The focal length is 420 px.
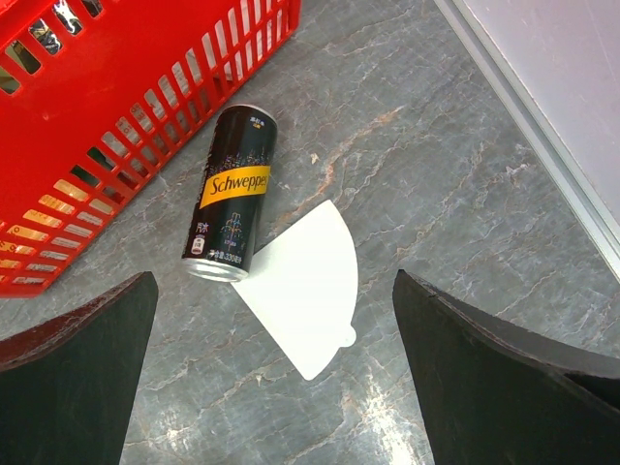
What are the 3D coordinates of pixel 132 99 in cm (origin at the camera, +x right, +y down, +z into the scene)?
(-12.8, -9.6, 29.2)

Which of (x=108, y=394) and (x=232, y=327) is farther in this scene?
(x=232, y=327)

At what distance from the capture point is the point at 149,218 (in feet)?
1.280

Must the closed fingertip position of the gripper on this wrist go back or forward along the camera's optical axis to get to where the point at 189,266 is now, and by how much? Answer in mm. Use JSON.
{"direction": "forward", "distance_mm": 181}

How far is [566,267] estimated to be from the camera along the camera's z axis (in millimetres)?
365

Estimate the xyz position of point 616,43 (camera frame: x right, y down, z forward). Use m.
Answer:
(0.237, -0.147, 0.340)

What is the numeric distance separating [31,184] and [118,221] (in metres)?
0.129

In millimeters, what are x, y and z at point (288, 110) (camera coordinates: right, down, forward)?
(-22, -122, 418)

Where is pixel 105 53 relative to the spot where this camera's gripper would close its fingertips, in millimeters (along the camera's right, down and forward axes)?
(-111, -127, 95)

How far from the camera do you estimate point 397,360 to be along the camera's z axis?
1.141 ft

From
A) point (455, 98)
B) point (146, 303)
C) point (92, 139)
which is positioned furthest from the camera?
point (455, 98)

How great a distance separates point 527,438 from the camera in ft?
0.241

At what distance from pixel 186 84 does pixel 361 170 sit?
6.83 inches

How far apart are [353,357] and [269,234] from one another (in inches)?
5.09

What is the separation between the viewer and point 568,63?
0.390 metres

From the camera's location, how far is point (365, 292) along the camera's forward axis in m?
0.365

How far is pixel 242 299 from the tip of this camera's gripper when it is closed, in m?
0.226

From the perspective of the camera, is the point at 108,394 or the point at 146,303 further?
the point at 146,303

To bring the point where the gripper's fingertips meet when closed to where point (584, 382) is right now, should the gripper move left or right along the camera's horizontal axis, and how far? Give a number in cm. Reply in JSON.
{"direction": "right", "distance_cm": 5.1}

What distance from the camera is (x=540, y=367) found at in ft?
0.231

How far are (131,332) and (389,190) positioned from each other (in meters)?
0.305

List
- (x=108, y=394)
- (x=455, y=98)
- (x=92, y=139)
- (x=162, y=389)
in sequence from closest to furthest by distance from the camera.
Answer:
(x=108, y=394)
(x=92, y=139)
(x=162, y=389)
(x=455, y=98)

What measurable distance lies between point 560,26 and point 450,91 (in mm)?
100

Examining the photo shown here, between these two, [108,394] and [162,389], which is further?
[162,389]

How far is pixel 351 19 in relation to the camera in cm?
44.6

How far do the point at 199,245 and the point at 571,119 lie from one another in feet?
1.172

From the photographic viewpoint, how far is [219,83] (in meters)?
0.381
